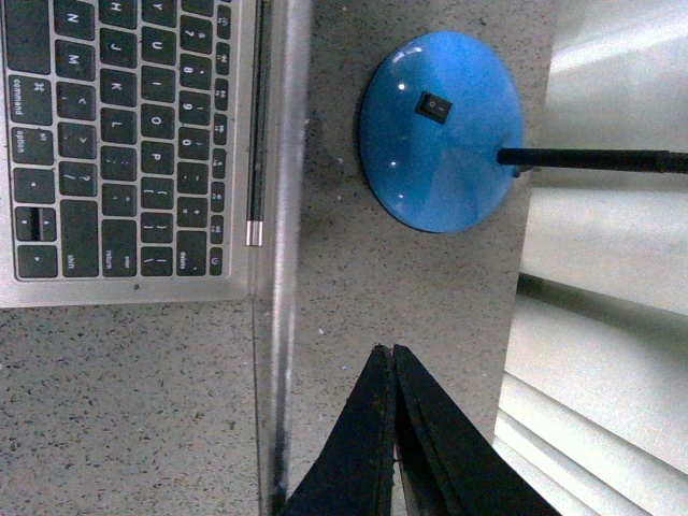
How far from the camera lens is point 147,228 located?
0.774ft

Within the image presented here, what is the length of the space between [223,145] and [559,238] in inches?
10.47

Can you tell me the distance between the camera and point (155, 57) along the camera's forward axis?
0.222 meters

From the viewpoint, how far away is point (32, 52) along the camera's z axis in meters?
0.201

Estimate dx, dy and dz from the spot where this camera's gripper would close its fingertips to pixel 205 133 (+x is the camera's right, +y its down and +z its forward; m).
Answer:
(-0.086, -0.095, 0.139)

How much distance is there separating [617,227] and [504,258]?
91mm

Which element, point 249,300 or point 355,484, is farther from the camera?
point 249,300

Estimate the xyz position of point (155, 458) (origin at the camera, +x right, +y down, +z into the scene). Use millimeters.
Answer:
(-120, 124, 269)

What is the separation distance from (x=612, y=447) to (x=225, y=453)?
26.8 cm

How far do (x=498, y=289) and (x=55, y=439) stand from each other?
1.098ft

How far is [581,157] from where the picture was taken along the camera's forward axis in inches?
9.72

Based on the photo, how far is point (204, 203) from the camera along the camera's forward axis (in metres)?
0.246

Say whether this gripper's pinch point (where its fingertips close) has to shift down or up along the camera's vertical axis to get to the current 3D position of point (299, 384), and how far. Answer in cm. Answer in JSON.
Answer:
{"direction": "down", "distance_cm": 6.3}

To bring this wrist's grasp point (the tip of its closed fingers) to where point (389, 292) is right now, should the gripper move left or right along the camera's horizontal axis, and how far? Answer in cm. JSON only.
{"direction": "right", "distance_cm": 2.6}

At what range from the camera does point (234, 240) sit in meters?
0.258

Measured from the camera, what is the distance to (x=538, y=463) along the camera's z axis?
0.356 m

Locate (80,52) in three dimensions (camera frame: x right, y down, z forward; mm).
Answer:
(-130, -104, 208)

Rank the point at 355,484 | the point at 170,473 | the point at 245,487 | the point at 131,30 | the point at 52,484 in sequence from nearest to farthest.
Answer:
the point at 355,484, the point at 131,30, the point at 52,484, the point at 170,473, the point at 245,487

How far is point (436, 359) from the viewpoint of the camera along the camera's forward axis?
13.97 inches

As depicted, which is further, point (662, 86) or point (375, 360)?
point (662, 86)

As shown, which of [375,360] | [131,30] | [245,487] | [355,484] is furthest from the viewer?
[245,487]

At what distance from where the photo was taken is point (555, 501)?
341mm

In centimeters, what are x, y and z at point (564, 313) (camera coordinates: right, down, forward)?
(18.2, 4.1, 35.2)

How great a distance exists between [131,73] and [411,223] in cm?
19.4

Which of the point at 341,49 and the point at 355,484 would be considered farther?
the point at 341,49

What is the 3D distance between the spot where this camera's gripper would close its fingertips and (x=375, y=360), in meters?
0.010

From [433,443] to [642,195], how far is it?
0.312m
